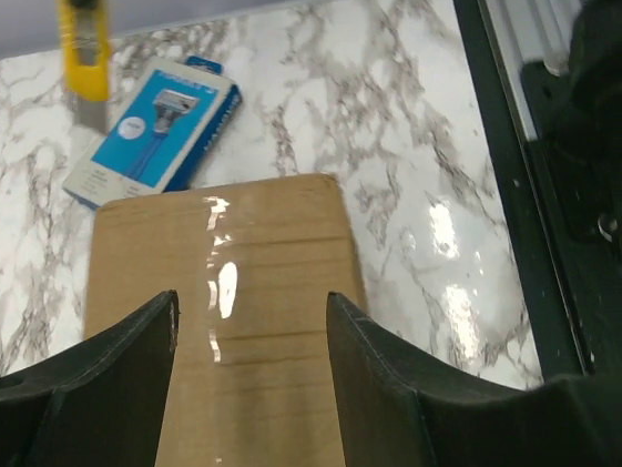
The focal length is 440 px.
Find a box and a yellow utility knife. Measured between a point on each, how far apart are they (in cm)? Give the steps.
Box: at (253, 254), depth ≈ 23.0 cm
Yellow utility knife: at (88, 16), depth ≈ 20.9 cm
Difference in the image plane ≈ 14.1 cm
Depth difference = 23.0 - 20.9 = 2.1 cm
Distance = sqrt(difference in the image plane^2 + depth difference^2) = sqrt(14.1^2 + 2.1^2) = 14.3 cm
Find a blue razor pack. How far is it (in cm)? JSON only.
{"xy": [180, 107], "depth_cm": 47.8}
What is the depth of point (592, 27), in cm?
30.3
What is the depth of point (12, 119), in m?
0.559
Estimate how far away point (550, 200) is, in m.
0.391
